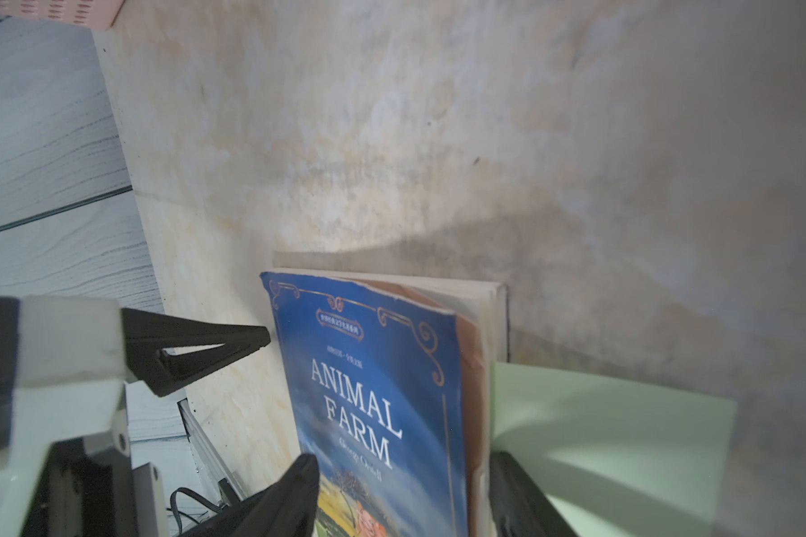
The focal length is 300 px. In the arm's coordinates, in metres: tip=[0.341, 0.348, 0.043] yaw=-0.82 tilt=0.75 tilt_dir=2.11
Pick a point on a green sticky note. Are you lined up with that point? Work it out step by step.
Green sticky note: pixel (620, 447)
Going straight down, the gripper lands at: (439, 421)
Error right in the picture: about 0.050 m
Error up in the picture: about 0.017 m, ignoring height (the point only appears below the landing spot because of the viewpoint)
Picture right, in the arm's axes = (cos(yaw), sin(yaw)) = (cos(-0.82), sin(-0.82)) = (0.682, -0.731)
Picture up, in the arm's axes = (-sin(yaw), cos(yaw)) = (0.731, 0.682)
Move = error right * picture right + error up * picture up = 0.050 * (0.682, -0.731) + 0.017 * (0.731, 0.682) = (0.047, -0.025) m
Target = tip + move = (0.341, 0.348) + (0.047, -0.025) = (0.388, 0.323) m
Length of the move = sqrt(0.047^2 + (-0.025)^2) = 0.053 m
Lined up (within 0.02 m)? 0.053 >= 0.02, so no
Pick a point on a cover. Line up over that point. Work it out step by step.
Cover: pixel (369, 348)
Going straight down, the gripper lands at: (439, 421)
Error right in the picture: about -0.035 m
Error up in the picture: about 0.014 m
Picture right, in the arm's axes = (cos(yaw), sin(yaw)) = (cos(-0.82), sin(-0.82)) = (0.682, -0.731)
Picture up, in the arm's axes = (-sin(yaw), cos(yaw)) = (0.731, 0.682)
Move = error right * picture right + error up * picture up = -0.035 * (0.682, -0.731) + 0.014 * (0.731, 0.682) = (-0.014, 0.035) m
Target = tip + move = (0.341, 0.348) + (-0.014, 0.035) = (0.327, 0.383) m
Length of the move = sqrt((-0.014)^2 + 0.035^2) = 0.038 m
Lined up to begin with (within 0.02 m)? 0.038 >= 0.02, so no
